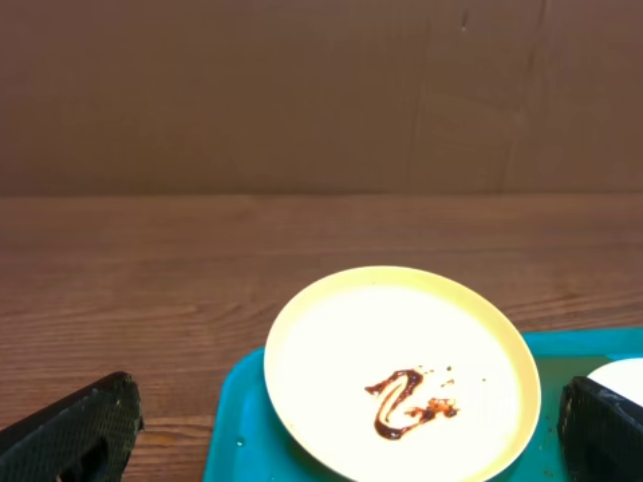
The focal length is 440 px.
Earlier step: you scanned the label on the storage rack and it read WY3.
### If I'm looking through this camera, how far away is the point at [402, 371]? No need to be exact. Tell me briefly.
Its depth is about 304mm.

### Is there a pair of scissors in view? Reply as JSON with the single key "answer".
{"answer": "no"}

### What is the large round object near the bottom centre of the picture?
A pale plate

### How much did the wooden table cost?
I can't tell what the table cost from a photo.

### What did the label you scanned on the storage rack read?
WY3

